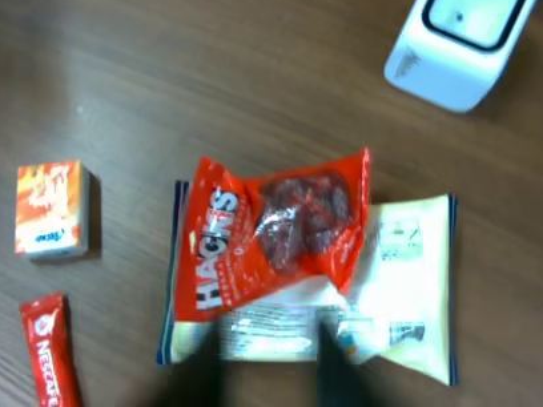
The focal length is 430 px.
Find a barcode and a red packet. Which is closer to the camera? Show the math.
Barcode: at (402, 329), depth ≈ 30.0 cm
Red packet: at (41, 313), depth ≈ 33.2 cm
Depths: 30.0 < 33.2
Closer: barcode
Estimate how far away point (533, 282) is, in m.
0.355
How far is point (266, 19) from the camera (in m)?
0.435
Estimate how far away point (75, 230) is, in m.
0.335
